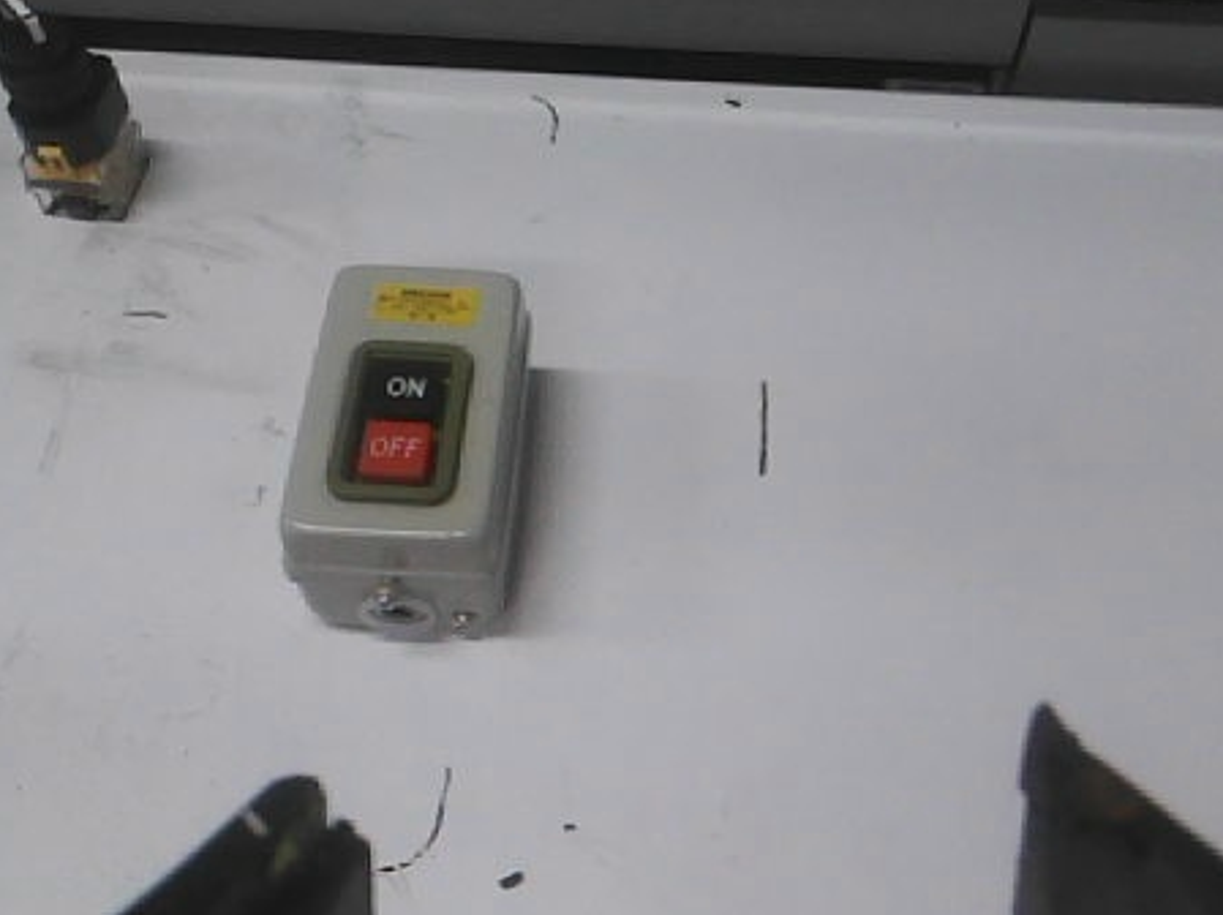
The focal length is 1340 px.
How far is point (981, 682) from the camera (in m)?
0.38
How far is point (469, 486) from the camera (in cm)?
35.0
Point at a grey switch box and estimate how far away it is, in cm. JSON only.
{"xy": [399, 513], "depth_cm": 34.5}
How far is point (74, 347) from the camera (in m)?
0.44
